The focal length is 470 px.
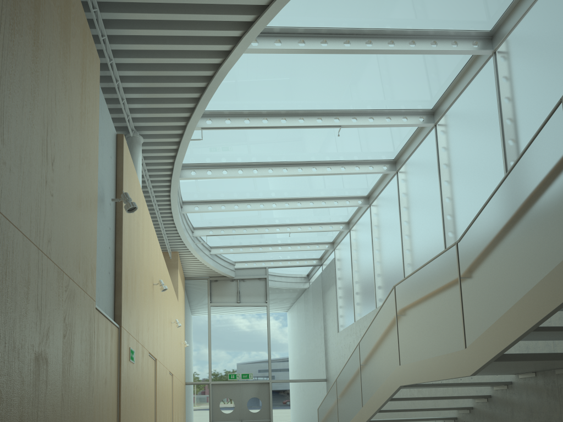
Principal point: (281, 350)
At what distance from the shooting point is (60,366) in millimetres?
2777

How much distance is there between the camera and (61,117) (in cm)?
288

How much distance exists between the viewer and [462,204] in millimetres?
7205

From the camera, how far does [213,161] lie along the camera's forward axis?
894cm

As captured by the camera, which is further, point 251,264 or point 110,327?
point 251,264

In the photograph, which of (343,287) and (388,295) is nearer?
(388,295)

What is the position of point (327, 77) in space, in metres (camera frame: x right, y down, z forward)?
(0.68, -4.00, 6.84)

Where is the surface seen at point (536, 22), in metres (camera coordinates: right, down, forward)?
(3.01, -3.88, 5.52)

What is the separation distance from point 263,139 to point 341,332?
6.81m

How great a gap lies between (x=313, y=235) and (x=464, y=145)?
7.01 meters

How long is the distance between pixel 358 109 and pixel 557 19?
3.11 meters

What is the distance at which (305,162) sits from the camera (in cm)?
935

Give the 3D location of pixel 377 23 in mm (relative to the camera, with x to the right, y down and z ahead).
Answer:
(1218, -4133, 5894)

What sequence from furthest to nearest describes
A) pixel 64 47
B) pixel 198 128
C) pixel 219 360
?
pixel 219 360 → pixel 198 128 → pixel 64 47

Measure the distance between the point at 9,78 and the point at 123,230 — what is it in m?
2.73

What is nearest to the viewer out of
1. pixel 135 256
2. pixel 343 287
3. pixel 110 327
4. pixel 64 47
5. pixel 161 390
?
pixel 64 47

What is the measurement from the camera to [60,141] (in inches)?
112

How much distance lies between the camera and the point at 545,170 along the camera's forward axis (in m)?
3.17

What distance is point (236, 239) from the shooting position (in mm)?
13610

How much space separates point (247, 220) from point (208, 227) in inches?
42.2

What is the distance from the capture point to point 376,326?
6503 millimetres

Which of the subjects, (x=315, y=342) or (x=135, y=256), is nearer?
(x=135, y=256)

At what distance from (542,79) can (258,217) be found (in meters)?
7.59
